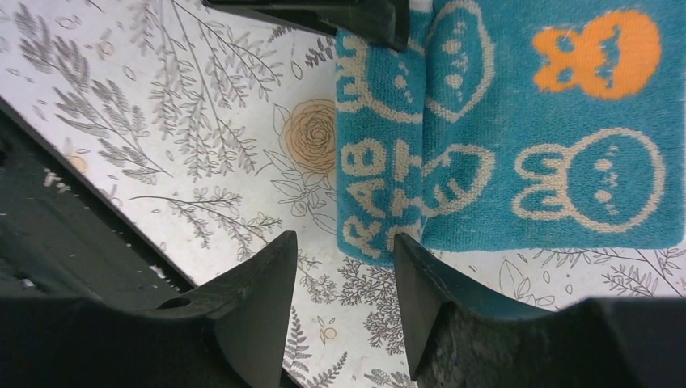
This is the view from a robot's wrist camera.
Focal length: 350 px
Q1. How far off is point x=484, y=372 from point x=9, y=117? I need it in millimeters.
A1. 260 mm

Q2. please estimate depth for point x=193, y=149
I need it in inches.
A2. 7.6 in

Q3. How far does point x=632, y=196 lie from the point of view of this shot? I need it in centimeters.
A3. 16.8 cm

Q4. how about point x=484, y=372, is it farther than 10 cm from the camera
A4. No

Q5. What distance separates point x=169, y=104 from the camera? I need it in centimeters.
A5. 18.8 cm

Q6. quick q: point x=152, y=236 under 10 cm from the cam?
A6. No

